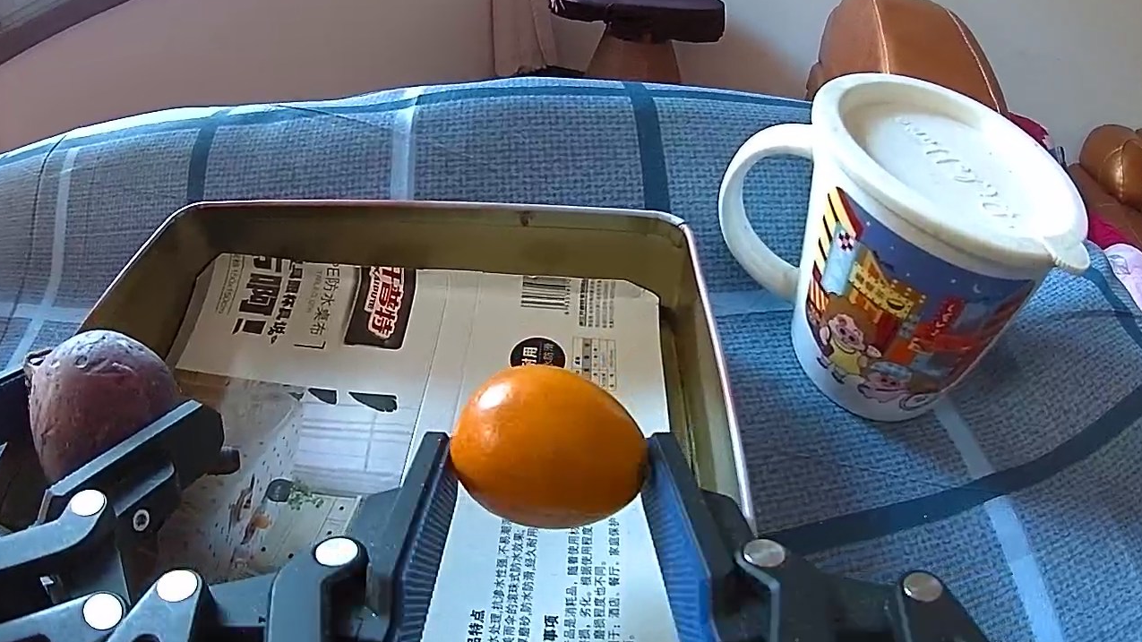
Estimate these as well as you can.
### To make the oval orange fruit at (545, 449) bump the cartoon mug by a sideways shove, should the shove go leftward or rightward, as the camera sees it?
rightward

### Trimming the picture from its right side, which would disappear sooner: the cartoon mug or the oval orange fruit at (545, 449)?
the cartoon mug

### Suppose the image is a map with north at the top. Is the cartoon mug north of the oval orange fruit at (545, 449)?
yes

